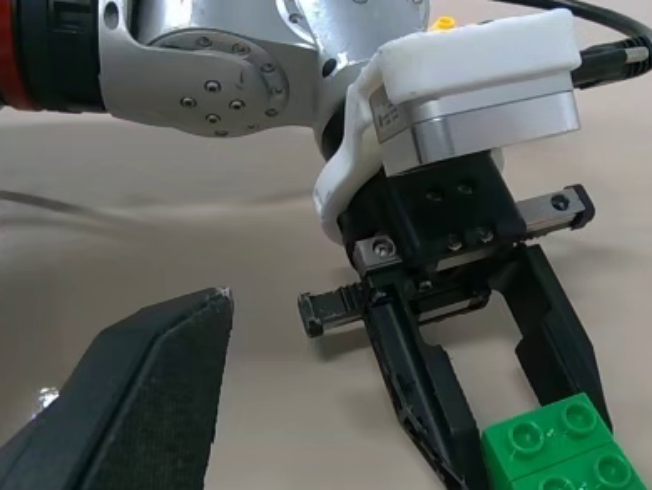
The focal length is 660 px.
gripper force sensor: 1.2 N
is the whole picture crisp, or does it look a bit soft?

a bit soft and grainy

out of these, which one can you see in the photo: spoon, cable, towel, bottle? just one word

cable

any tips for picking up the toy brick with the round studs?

grip it by its flat sides

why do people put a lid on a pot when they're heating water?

the lid keeps heat and steam in, so the water boils faster.

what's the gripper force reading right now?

the gripper force sensor reads 1.2 N.

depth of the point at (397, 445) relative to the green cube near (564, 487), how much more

4.5 cm more distance.

